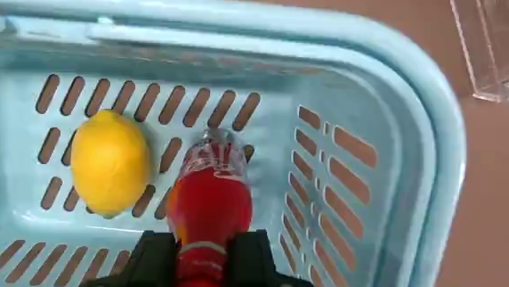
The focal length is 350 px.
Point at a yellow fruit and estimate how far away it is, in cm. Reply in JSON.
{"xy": [109, 162], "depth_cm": 25.4}
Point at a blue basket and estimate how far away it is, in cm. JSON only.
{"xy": [427, 113], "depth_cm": 12.7}
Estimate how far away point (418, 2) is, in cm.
28.1
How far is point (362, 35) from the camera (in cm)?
11.8
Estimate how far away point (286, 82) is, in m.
0.292
